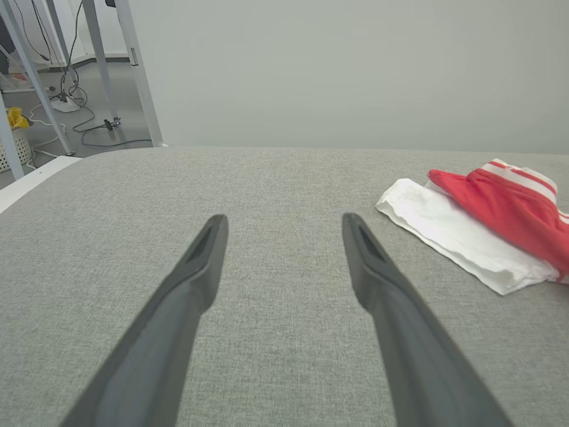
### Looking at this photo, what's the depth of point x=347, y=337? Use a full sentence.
The scene depth at point x=347, y=337 is 18.8 cm.

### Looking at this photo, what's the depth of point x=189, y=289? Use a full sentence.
The scene depth at point x=189, y=289 is 7.4 cm.

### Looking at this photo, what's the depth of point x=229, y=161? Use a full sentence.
The scene depth at point x=229, y=161 is 37.5 cm.

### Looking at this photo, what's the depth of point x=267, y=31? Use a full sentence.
The scene depth at point x=267, y=31 is 51.9 cm.

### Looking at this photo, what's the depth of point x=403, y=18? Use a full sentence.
The scene depth at point x=403, y=18 is 48.7 cm.

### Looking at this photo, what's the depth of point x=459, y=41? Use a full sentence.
The scene depth at point x=459, y=41 is 50.1 cm.

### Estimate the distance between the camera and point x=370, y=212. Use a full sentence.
From where the picture was taken, point x=370, y=212 is about 28.3 cm away.

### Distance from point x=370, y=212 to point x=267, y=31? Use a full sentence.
A string stretched from point x=267, y=31 to point x=370, y=212 would measure 42.8 cm.

